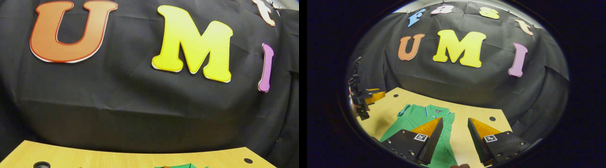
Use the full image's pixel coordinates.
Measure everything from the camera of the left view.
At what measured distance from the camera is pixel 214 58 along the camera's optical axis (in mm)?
534

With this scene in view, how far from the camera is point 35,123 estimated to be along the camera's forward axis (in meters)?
0.39

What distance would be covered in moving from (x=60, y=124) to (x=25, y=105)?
15.6 centimetres

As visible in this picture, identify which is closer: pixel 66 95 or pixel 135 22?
pixel 66 95

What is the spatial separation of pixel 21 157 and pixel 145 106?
1.506 feet

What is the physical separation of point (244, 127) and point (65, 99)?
771 millimetres

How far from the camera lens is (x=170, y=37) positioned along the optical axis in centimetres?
49.7

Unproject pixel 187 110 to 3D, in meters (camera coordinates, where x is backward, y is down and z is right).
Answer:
(-0.514, 0.103, 0.140)

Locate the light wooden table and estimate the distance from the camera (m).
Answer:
(117, 163), 0.389 m

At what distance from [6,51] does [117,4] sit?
0.45 metres

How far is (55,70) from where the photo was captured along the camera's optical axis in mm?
411

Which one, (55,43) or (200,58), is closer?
(55,43)

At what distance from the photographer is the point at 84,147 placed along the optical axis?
0.44 metres

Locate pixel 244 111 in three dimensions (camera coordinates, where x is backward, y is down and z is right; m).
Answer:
(-0.573, 0.115, 0.442)

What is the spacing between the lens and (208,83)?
529 mm

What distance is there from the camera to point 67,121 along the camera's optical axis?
0.42 m

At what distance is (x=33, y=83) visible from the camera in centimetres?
38.8
